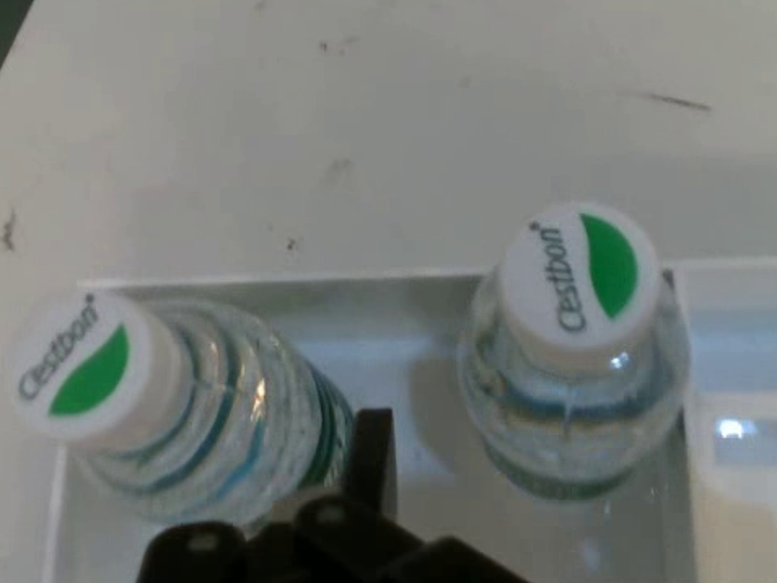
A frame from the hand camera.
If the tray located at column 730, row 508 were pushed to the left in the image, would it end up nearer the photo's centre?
yes

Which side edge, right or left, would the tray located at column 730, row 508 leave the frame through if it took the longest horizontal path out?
left

